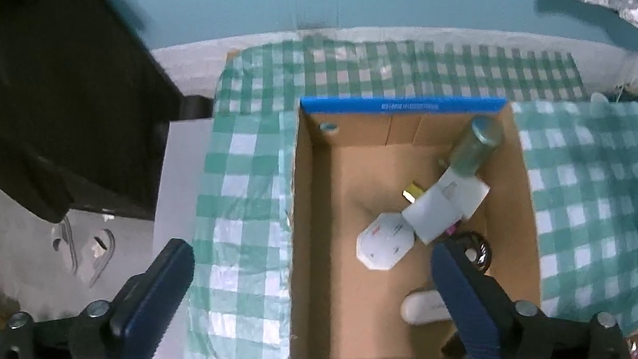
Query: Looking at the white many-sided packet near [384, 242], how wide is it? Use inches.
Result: 2.6
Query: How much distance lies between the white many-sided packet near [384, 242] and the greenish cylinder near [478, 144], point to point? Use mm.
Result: 144
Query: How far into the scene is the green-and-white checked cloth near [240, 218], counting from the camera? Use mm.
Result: 381
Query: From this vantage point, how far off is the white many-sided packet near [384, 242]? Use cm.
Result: 33.1
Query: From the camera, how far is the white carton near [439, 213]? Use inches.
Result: 12.4
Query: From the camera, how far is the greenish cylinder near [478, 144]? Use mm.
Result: 296
